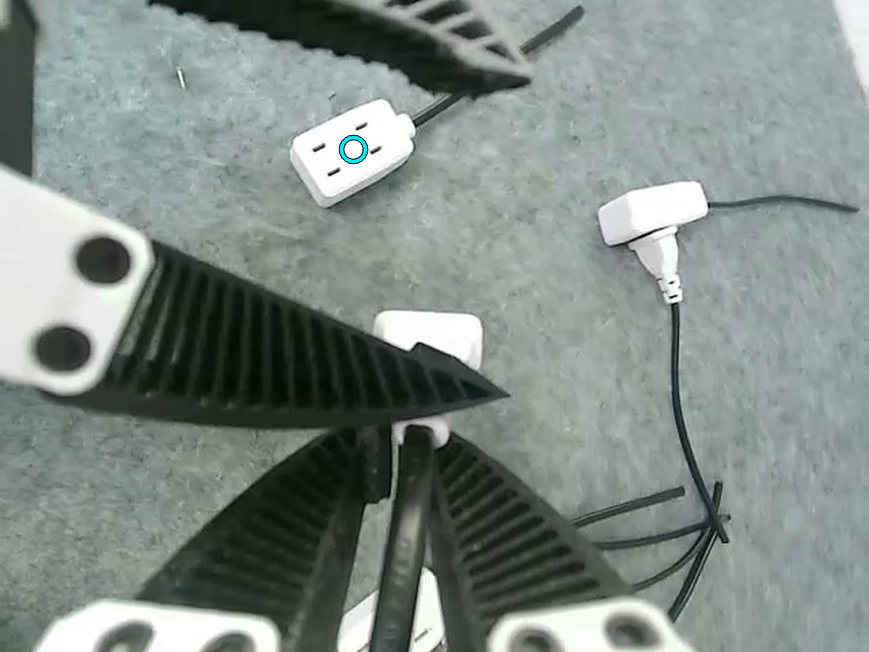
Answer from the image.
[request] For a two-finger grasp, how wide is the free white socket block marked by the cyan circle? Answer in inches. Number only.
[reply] 1.2
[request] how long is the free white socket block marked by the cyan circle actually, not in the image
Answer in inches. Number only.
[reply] 2.3
